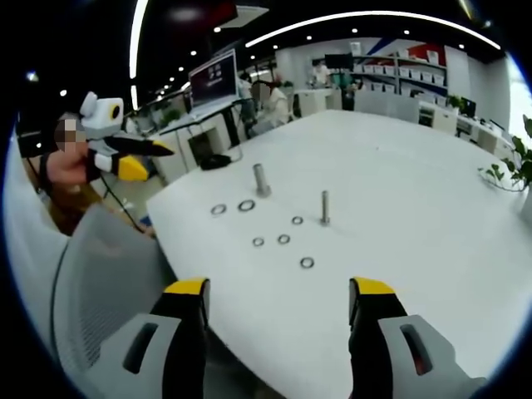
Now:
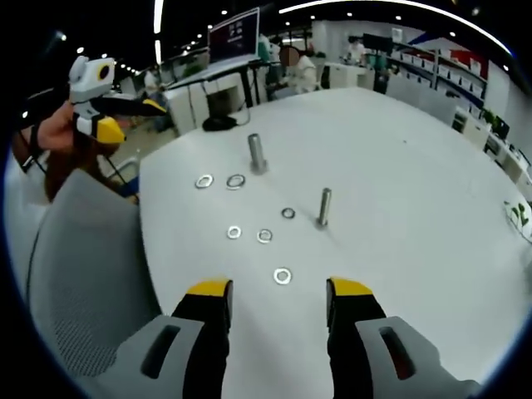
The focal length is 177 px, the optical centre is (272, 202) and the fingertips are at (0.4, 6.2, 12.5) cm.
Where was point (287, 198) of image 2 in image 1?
[293, 209]
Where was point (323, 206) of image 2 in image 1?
[324, 208]
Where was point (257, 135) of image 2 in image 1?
[260, 165]
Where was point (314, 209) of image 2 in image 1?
[317, 212]
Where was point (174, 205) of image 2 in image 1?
[195, 232]
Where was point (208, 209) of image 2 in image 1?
[229, 230]
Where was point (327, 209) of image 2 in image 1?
[327, 209]
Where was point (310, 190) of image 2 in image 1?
[310, 198]
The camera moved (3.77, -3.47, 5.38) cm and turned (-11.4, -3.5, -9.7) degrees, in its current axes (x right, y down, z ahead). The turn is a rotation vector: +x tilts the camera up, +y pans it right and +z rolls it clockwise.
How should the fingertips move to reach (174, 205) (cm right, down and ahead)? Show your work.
In image 1: (195, 232)
Lens distortion: too large to triangulate
Estimated depth ≈ 27.1 cm
Right of the camera ≈ -17.0 cm
Down from the camera ≈ 0.5 cm
From the fingertips = (right, down, depth) - fingertips = (-17.0, 0.5, 27.1) - (0.4, 6.2, 12.5) = (-17.4, -5.7, 14.6) cm
Between the fingers? no
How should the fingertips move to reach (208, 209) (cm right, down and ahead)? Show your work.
In image 1: (229, 230)
Lens distortion: small
Corrected for the turn = (229, 230) rotated by (11.4, 3.5, 9.7) degrees = (240, 188)
Disparity in x = 240 - 208 = 32 px
Pixels from centre = 240 - 272 = -32 px
Depth = (focal length · move right - pixels from centre · move ahead) / disparity = (177 · 3.77 - (-32) · 5.38) / 32 = (667.29 - (-172.16)) / 32 = 839.45 / 32 = 26.2 cm
Right of the camera ≈ -10.0 cm
Down from the camera ≈ 1.1 cm
From the fingertips = (right, down, depth) - fingertips = (-10.0, 1.1, 26.2) - (0.4, 6.2, 12.5) = (-10.4, -5.1, 13.7) cm
Between the fingers? no
